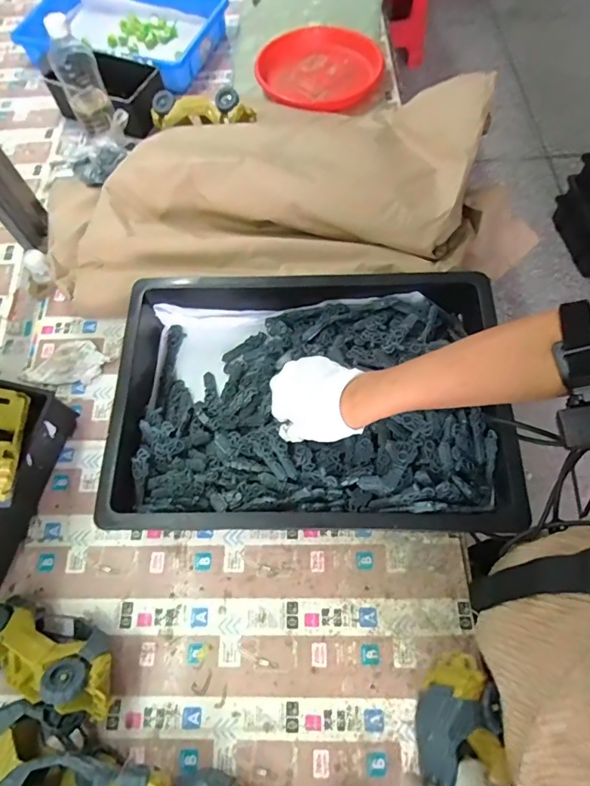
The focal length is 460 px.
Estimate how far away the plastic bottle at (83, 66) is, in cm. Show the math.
Edge pixels: (49, 14), (106, 132)
True span ≈ 19.1 cm
Span in the image = √((106 − 49)² + (132 − 14)²) = 131 px
Depth = focal length × true span / span in the image = 460 × 19.1 / 131 = 67.1 cm
